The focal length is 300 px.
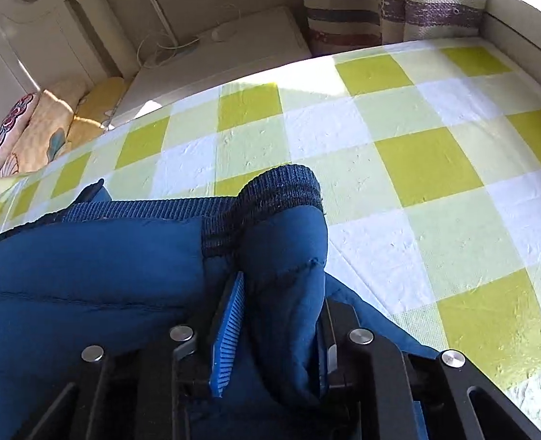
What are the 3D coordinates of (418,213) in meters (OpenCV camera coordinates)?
(0.083, -0.003, 0.152)

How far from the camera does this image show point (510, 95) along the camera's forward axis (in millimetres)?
173

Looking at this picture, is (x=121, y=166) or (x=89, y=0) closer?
(x=121, y=166)

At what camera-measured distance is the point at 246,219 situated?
0.403 feet

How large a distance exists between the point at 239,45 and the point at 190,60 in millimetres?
143

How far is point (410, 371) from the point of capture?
0.068 m

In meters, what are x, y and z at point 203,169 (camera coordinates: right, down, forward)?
(-0.051, -0.038, 0.221)

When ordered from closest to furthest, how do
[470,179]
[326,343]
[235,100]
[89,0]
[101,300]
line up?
[326,343] < [101,300] < [470,179] < [235,100] < [89,0]

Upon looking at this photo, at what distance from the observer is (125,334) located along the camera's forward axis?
103mm

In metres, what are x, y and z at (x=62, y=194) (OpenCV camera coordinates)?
(-0.240, -0.025, 0.279)

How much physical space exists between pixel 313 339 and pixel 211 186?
147 mm

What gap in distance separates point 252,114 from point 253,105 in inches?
0.55

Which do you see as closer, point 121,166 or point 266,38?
point 121,166

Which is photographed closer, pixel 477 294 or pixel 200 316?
pixel 200 316

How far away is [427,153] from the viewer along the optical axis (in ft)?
0.558

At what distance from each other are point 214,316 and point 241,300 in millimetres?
18

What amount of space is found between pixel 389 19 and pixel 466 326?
327mm

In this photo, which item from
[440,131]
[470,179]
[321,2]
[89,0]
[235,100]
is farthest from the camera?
[89,0]

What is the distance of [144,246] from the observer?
0.397 ft

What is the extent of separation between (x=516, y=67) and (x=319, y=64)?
0.679 ft

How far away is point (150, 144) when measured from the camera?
0.267 metres

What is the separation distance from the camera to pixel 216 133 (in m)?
0.242

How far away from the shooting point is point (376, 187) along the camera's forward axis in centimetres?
16.9
